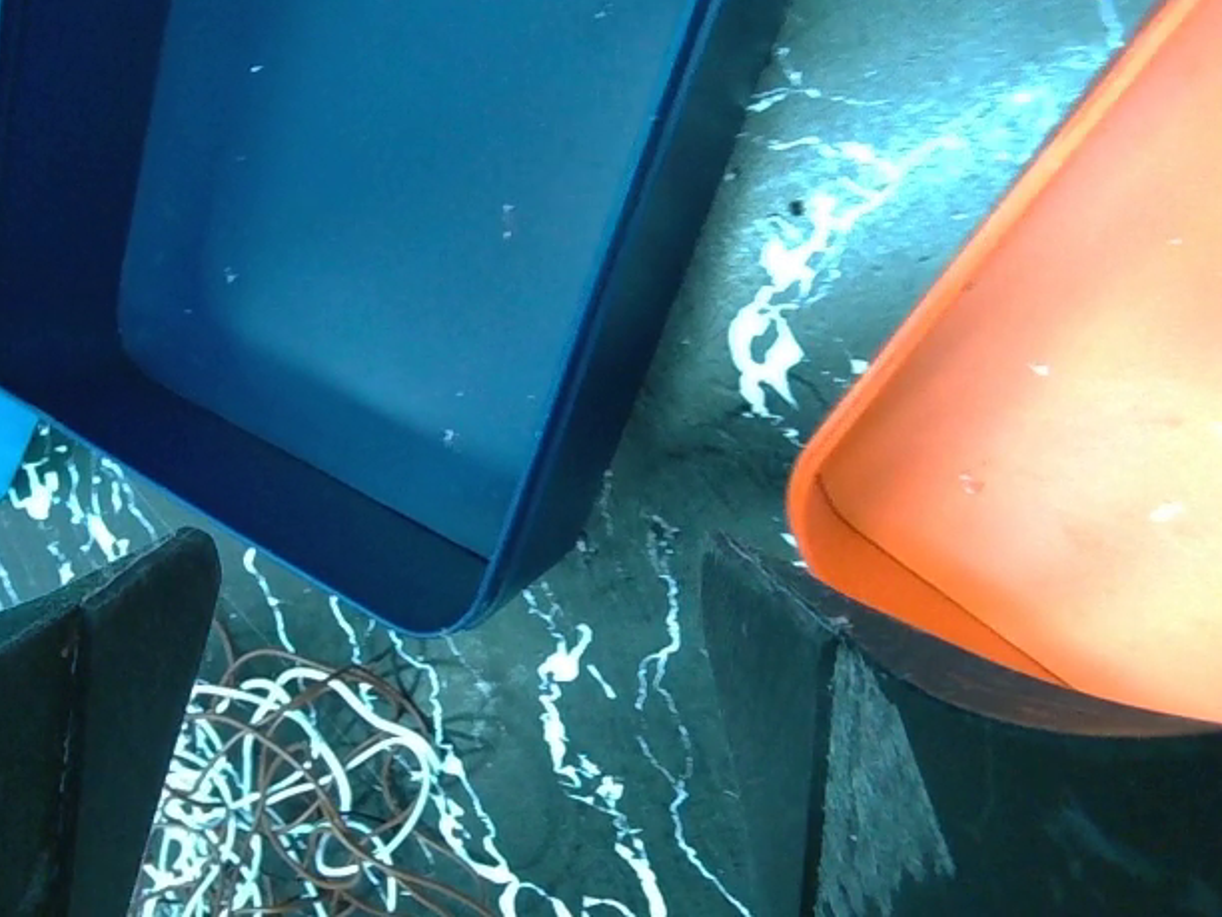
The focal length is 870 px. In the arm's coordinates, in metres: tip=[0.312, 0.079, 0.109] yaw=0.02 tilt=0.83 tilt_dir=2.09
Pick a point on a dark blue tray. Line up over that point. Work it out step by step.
Dark blue tray: pixel (356, 166)
Going straight down, the gripper lands at: (558, 493)
Gap right in the picture ≈ -0.082 m
Gap up in the picture ≈ 0.081 m
Picture right, in the arm's axes = (cos(yaw), sin(yaw)) = (cos(0.02), sin(0.02)) = (1.000, 0.020)
Picture up, in the arm's axes = (-sin(yaw), cos(yaw)) = (-0.020, 1.000)
Move = gap right * picture right + gap up * picture up = -0.082 * (1.000, 0.020) + 0.081 * (-0.020, 1.000) = (-0.084, 0.079) m
New position = tip + move = (0.312, 0.079) + (-0.084, 0.079) = (0.228, 0.158) m
Distance to move = sqrt((-0.084)^2 + 0.079^2) = 0.115 m
Lined up to begin with (within 0.02 m)? 0.115 >= 0.02, so no
